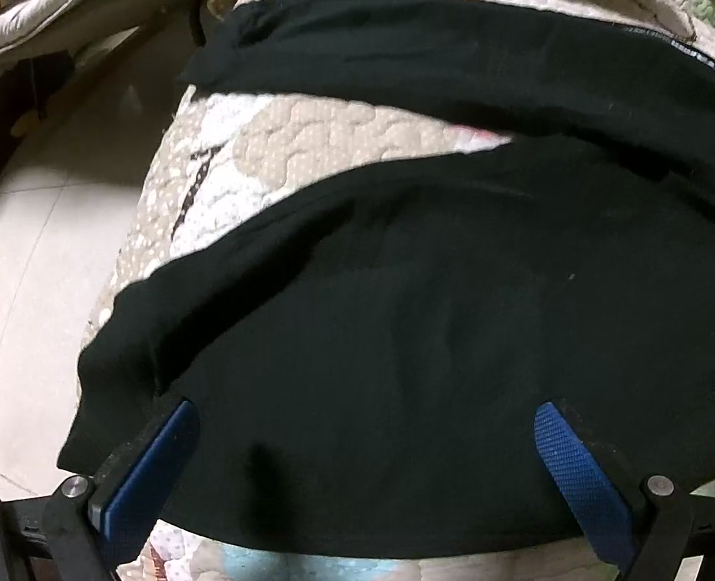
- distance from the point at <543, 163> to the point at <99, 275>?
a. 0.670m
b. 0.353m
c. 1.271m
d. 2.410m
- a. 0.670m
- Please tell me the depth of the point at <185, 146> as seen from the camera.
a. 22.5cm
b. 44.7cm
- a. 22.5cm
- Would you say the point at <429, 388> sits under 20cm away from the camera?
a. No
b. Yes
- b. Yes
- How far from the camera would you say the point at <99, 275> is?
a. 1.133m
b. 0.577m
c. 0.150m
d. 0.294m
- b. 0.577m
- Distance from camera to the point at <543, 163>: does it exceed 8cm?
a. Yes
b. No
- a. Yes
